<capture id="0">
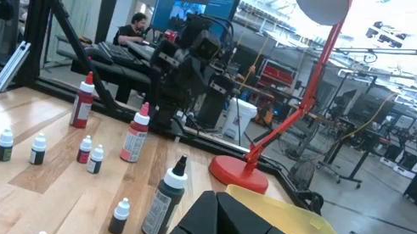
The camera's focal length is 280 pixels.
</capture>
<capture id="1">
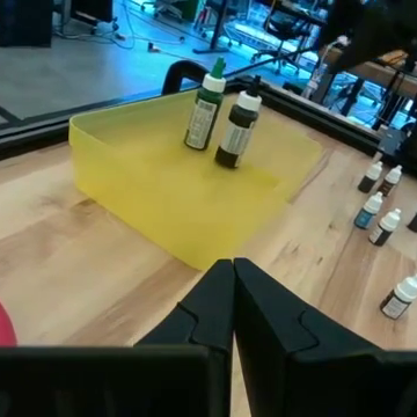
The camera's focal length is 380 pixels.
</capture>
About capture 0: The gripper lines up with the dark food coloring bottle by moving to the left.
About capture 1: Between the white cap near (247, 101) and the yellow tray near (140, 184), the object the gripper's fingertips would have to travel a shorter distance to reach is the yellow tray.
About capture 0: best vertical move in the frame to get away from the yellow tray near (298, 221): up
